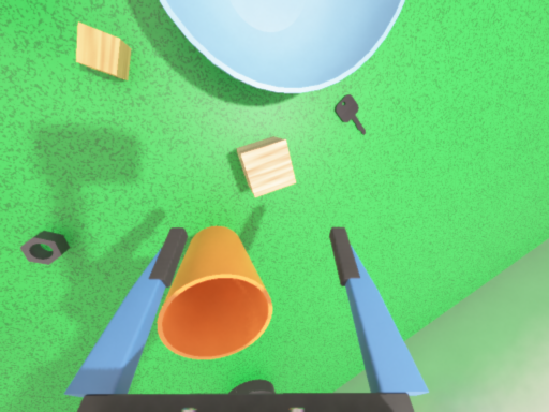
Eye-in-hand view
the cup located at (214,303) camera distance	22.0 cm
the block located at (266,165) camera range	19.2 cm
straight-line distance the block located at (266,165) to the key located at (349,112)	11.7 cm
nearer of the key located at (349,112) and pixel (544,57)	the key located at (349,112)
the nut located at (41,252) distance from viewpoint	20.2 cm
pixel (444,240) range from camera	36.1 cm
